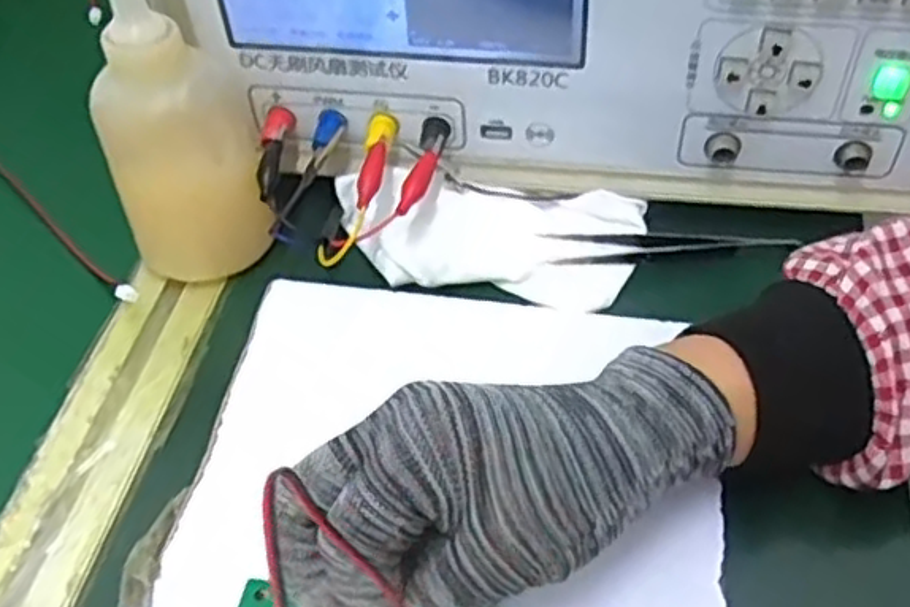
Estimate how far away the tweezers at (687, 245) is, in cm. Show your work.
Edge pixels: (552, 253), (798, 246)
Physical size across the view: about 11.4 cm
Size in pixels = sqrt((798 - 552)^2 + (253 - 246)^2) = 246 px
Focal length: about 890 px
Distance = focal length * physical size / size in pixels = 890 * 11.4 / 246 = 41.2 cm
